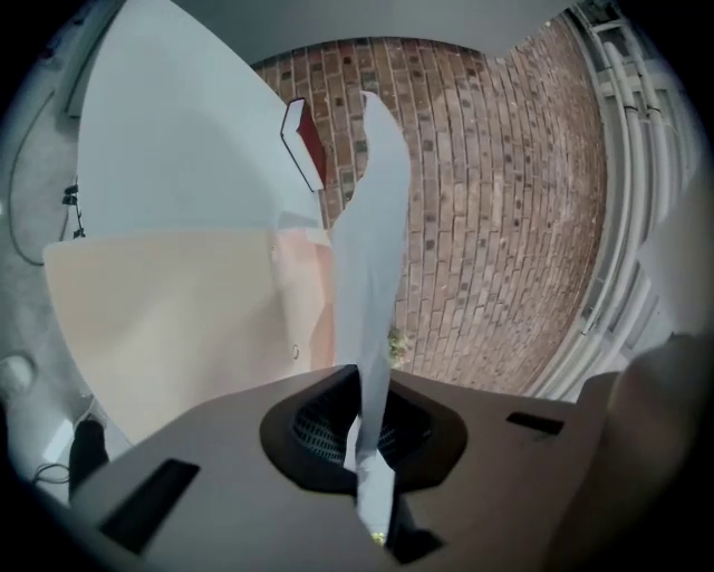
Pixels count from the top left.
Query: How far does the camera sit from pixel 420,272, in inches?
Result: 28.0 inches, roughly.
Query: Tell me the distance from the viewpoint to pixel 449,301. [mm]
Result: Pixel 449,301 sits about 769 millimetres away.
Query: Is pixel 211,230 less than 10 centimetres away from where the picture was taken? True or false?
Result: false
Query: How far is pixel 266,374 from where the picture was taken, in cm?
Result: Approximately 23.2 centimetres.
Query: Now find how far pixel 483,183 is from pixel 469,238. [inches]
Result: Just about 9.3 inches.
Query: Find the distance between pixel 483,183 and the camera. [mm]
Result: Somewhere near 527 millimetres.
